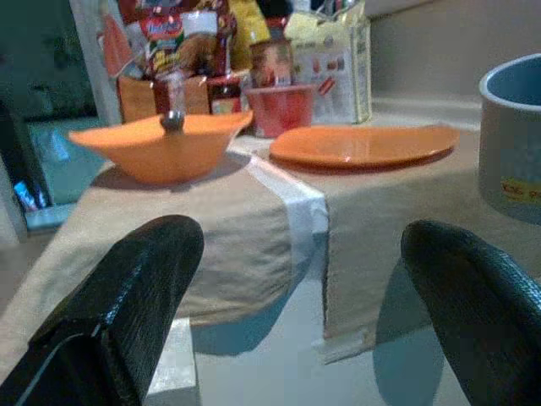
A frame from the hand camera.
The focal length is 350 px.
1. By what amount is pixel 319,301 deeper than pixel 182,136?
With pixel 182,136 set to zero depth, pixel 319,301 sits at 5.4 centimetres.
2. Tell me how far into the scene pixel 356,124 sits, measured from the camera.
The distance from the camera to pixel 356,124 is 66.7 centimetres.
3. Judge whether pixel 487,317 lies more than 3 centimetres away from the camera. (yes/no)
yes
4. What is the depth value of pixel 8,323?
The camera is separated from pixel 8,323 by 22.7 centimetres.
5. What depth does the camera see pixel 503,322 at?
In this image, the depth of pixel 503,322 is roughly 6.2 centimetres.
6. how far is it pixel 356,124 to pixel 487,317
Pixel 356,124 and pixel 487,317 are 63.7 centimetres apart.
7. How far back from the lens is pixel 305,211?
The range from the camera to pixel 305,211 is 29.6 centimetres.
